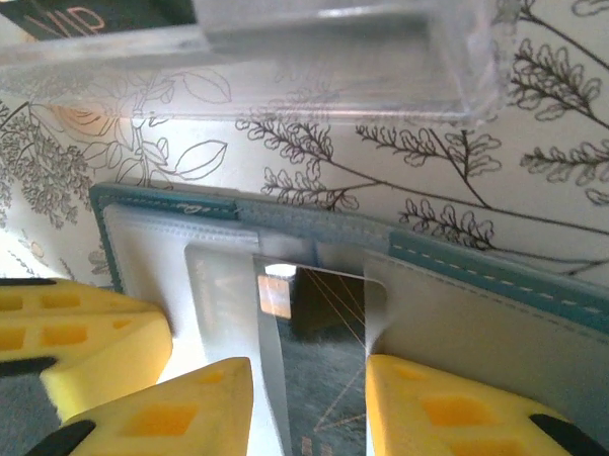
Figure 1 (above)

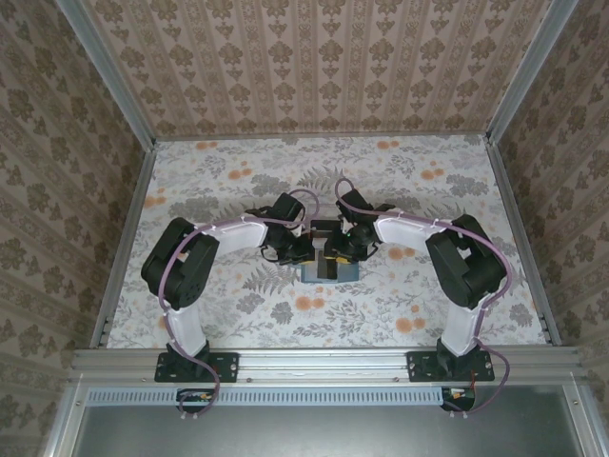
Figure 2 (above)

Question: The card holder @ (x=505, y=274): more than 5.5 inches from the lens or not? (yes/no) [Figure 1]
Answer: no

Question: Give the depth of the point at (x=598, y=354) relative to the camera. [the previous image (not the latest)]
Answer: around 2.8 inches

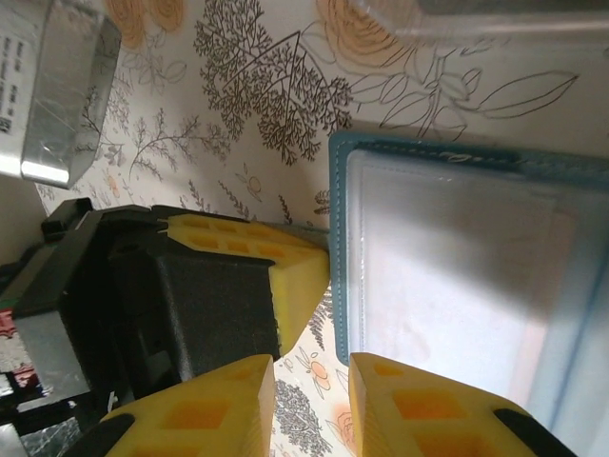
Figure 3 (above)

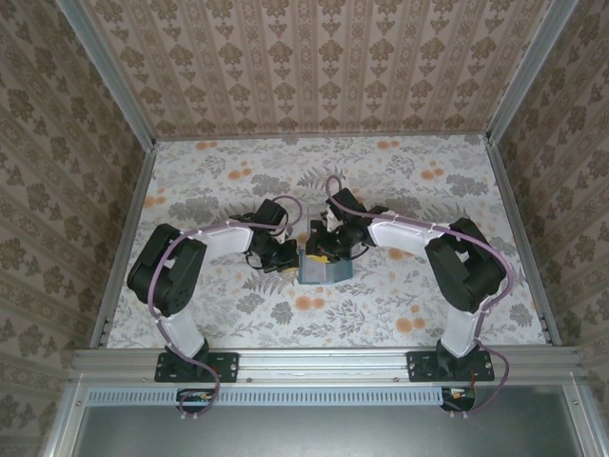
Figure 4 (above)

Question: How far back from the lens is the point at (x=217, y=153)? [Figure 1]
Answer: around 4.0 inches

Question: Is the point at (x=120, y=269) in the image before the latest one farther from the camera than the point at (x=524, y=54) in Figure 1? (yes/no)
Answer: yes

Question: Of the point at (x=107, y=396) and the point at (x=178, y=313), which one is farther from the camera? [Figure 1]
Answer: the point at (x=178, y=313)

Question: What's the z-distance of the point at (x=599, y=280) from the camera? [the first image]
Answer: around 2.8 inches

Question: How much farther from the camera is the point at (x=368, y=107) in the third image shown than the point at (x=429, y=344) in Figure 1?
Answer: 1.3 inches

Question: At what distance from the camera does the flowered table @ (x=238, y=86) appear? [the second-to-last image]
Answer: around 6.0 inches

